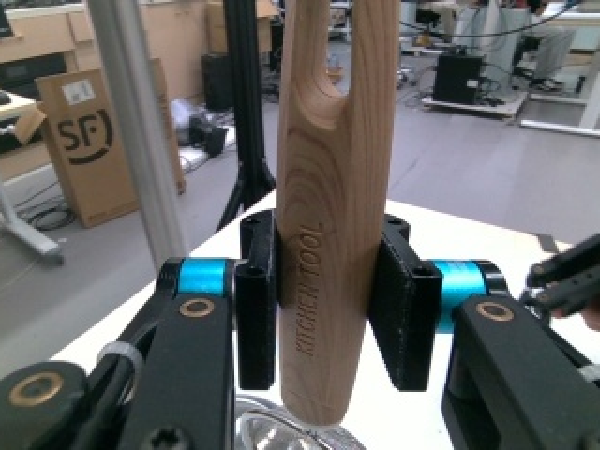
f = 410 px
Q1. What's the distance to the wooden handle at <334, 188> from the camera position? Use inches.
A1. 3.3 in

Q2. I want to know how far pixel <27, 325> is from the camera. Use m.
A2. 1.318 m

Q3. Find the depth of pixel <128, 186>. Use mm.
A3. 1886 mm

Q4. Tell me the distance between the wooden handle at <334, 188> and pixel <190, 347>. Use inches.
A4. 1.6 in

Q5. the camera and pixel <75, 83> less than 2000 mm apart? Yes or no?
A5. Yes

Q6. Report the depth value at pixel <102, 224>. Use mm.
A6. 1852 mm

